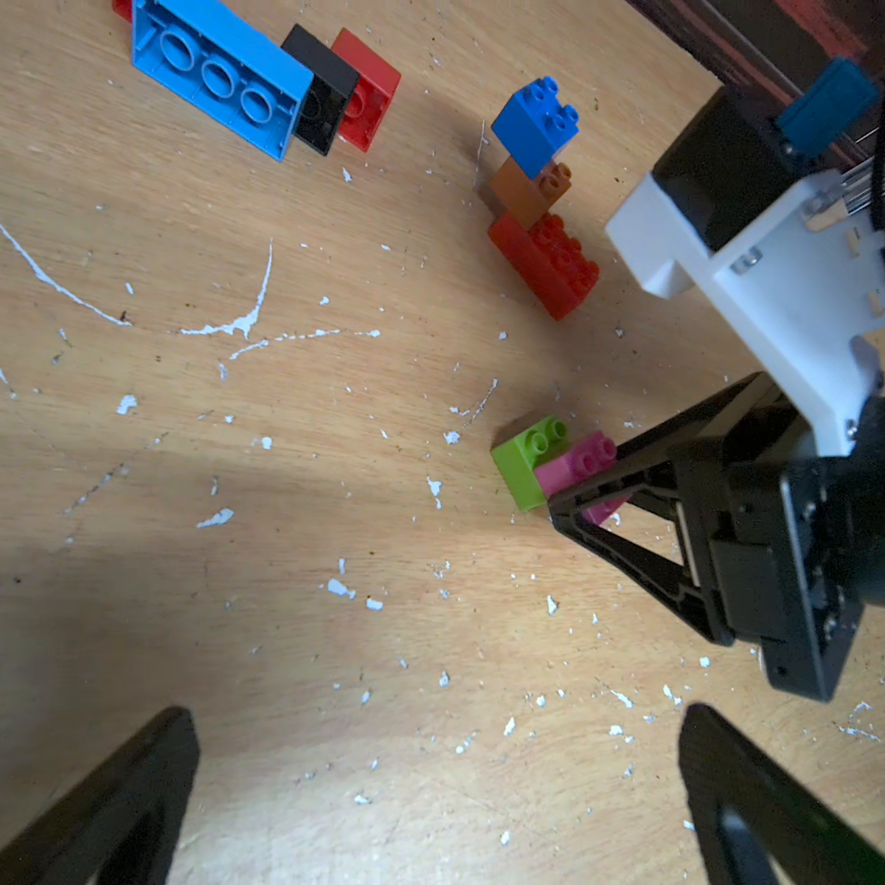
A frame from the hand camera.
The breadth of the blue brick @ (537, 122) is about 38 millimeters.
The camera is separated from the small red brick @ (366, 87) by 232 millimeters.
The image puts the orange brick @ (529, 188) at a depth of 257 millimeters.
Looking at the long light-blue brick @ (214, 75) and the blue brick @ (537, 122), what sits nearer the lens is the long light-blue brick.
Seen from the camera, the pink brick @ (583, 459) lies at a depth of 204 millimeters.
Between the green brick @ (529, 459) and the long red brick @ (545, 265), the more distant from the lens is the long red brick.
